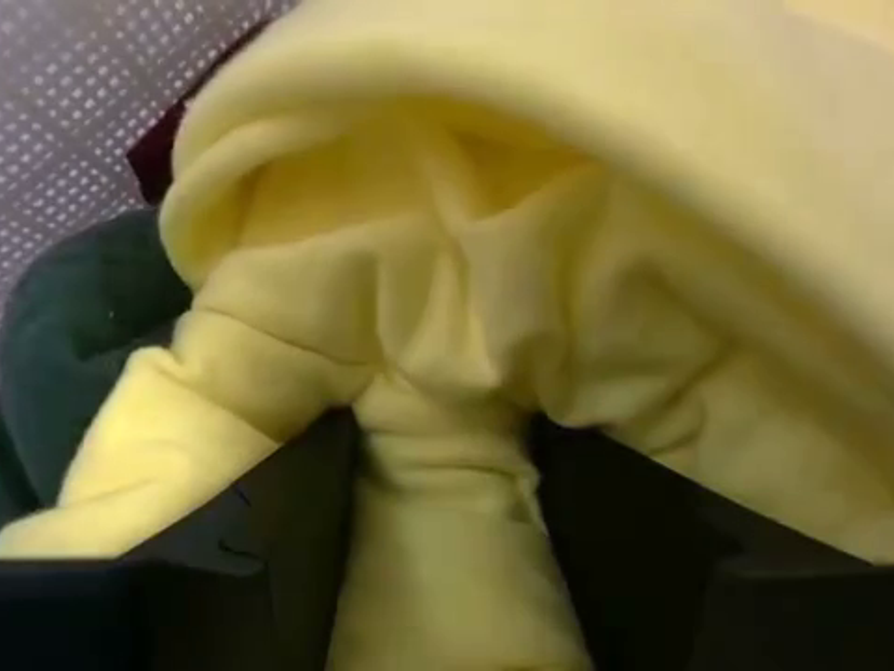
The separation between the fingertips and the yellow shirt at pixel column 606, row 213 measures 4.8 centimetres.
